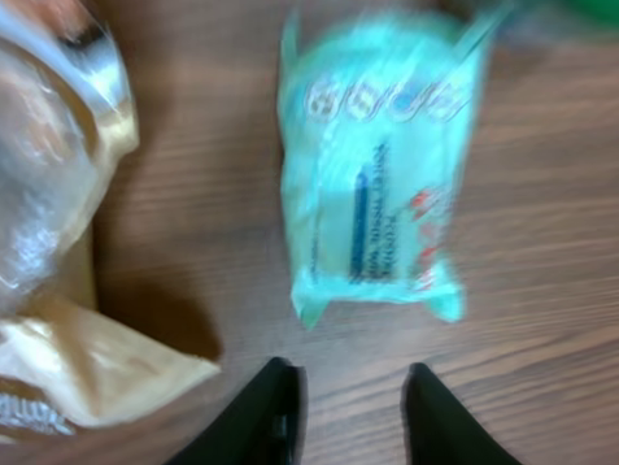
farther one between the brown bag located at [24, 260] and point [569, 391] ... Point [569, 391]
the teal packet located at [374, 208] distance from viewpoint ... 0.17 m
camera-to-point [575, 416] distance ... 0.24 m
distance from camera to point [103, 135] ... 0.15 m
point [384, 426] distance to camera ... 0.24 m
